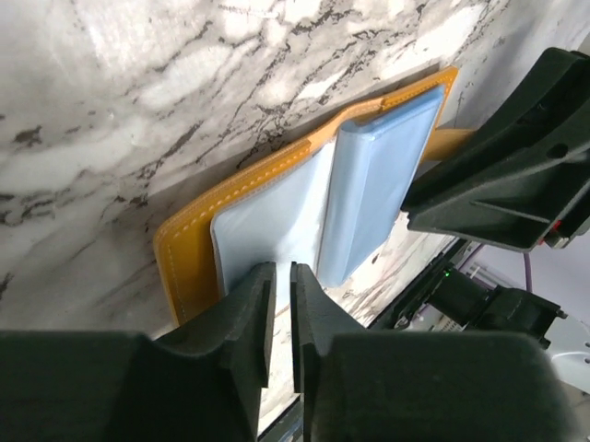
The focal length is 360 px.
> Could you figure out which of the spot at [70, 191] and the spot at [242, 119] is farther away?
spot at [242, 119]
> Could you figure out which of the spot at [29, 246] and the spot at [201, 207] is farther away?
spot at [201, 207]
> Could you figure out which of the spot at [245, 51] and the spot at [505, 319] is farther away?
spot at [505, 319]
